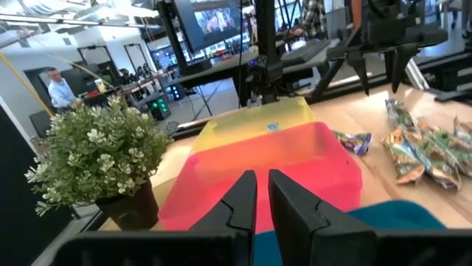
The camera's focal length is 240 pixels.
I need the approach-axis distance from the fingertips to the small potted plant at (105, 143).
0.200 metres.
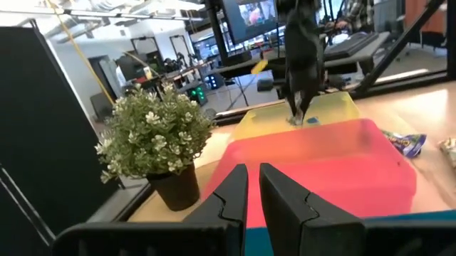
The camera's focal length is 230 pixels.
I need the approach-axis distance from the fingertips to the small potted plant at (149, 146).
0.226 metres.
